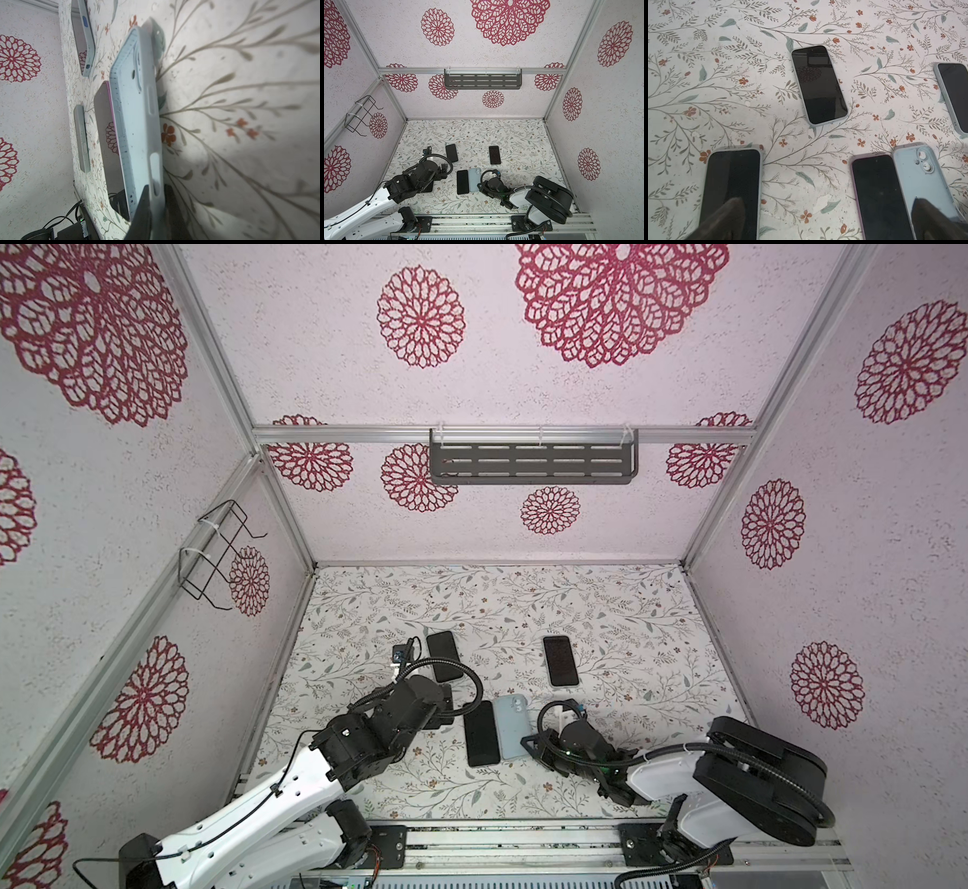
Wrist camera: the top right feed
Quick sanity check: the surface at (944, 17) more than 860 mm out from the camera? Reply YES or NO.
NO
Would you say the phone at (881, 211) or the surface at (966, 89) is farther from the camera?
surface at (966, 89)
So how far is the case at (920, 171) from the phone at (881, 211)? Answer in millimeters. No need to be exact.
96
